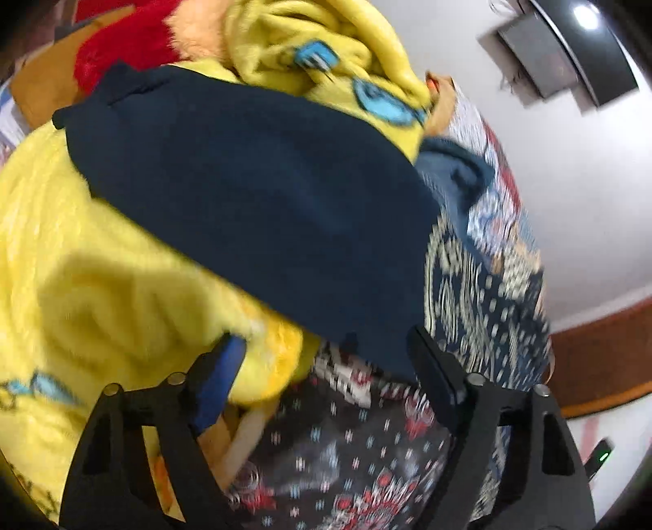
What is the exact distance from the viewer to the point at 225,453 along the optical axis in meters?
0.085

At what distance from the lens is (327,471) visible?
98 mm

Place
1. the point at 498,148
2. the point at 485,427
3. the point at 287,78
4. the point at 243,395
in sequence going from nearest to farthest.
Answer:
the point at 485,427
the point at 243,395
the point at 287,78
the point at 498,148

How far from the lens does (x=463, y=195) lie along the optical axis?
10.74 inches

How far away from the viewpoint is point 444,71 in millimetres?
832

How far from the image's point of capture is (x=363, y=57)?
13.2cm

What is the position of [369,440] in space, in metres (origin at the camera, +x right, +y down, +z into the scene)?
(0.025, 0.103, 0.118)

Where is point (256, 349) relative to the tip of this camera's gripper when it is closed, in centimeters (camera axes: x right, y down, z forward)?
(-3.1, 0.3, -2.8)

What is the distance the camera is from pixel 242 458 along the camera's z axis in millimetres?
87

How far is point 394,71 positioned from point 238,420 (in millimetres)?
240

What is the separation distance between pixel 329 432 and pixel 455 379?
80mm

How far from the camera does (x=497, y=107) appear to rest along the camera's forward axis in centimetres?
83.3

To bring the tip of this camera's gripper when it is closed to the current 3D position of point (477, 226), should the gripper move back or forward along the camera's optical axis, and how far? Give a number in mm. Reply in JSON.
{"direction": "forward", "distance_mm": 255}

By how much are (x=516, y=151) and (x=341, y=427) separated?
146.0cm

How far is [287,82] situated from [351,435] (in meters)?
0.224

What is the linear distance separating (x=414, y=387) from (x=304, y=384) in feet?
0.276

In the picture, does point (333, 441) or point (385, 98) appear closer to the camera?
point (333, 441)

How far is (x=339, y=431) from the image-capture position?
11.3 cm

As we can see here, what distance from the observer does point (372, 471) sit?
108mm

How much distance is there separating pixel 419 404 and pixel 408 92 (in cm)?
23.1

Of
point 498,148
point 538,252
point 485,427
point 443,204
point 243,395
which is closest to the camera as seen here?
point 485,427

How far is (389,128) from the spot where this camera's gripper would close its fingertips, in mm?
130

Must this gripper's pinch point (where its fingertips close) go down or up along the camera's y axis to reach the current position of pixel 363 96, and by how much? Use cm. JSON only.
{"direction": "up", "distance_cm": 14.2}

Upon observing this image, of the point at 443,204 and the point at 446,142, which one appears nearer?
the point at 443,204

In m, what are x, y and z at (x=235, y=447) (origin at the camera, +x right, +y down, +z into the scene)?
(-0.044, 0.088, 0.090)

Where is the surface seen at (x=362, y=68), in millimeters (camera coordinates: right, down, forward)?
(25, -135, 134)

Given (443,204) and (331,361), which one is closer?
(331,361)
